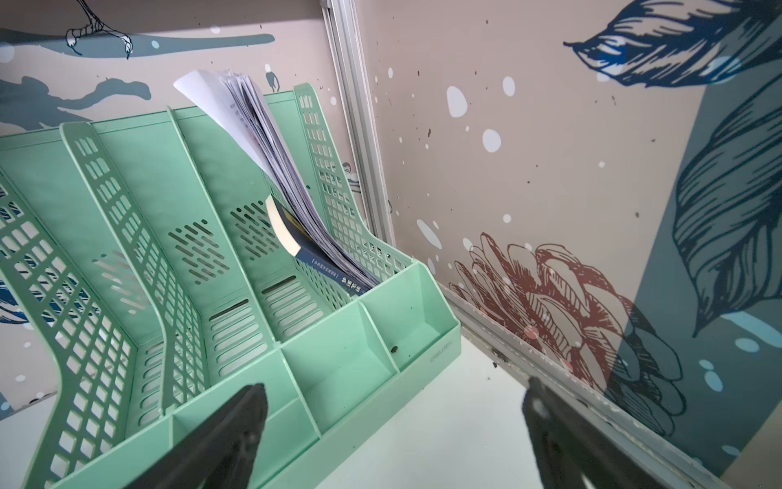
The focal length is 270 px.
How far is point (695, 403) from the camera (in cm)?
22.2
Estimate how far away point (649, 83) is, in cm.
18.2
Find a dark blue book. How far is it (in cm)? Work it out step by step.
Pixel: (322, 258)
Edges: (268, 212), (358, 295)
Size in the image = sqrt((358 - 268)^2 + (295 - 212)^2) = 122 px
Actual size ≈ 12.2 cm
Distance = focal length * actual size / size in the image = 270 * 12.2 / 122 = 27.0 cm
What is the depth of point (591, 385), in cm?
29.9
